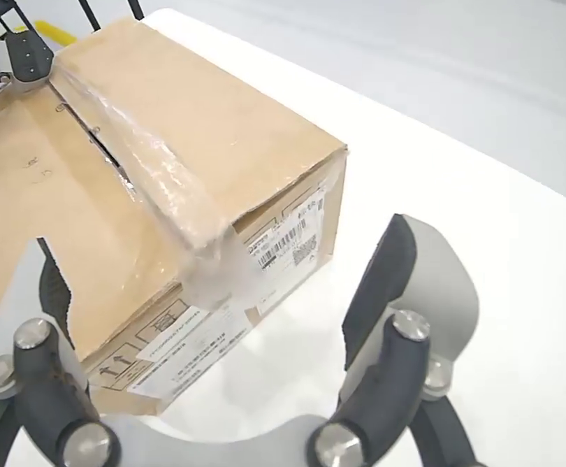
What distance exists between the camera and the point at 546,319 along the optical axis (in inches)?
12.86

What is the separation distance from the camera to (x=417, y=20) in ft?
4.92

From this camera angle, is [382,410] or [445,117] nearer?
[382,410]

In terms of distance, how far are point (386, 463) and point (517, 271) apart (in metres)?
0.21

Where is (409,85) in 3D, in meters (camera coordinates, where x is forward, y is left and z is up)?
(1.313, -0.479, 0.547)

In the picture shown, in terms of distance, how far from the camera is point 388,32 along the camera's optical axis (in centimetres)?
147.3

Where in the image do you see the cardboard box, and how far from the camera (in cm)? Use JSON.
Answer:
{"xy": [211, 136], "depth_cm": 24.1}

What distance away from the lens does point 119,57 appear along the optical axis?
0.30 metres

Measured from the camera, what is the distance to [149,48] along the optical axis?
305 mm

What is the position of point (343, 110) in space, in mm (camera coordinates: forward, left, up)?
(466, -81, 162)

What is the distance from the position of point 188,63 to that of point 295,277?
221 mm

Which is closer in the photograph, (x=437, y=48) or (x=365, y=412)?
(x=365, y=412)

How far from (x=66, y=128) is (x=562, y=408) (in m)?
0.46

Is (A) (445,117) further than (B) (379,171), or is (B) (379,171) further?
(A) (445,117)

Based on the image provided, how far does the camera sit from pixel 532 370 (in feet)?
1.01

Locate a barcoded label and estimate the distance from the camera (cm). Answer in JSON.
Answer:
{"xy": [288, 247], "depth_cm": 27.4}

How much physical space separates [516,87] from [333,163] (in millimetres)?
1403

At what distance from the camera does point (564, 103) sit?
122.7 centimetres

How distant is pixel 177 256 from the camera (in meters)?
0.20
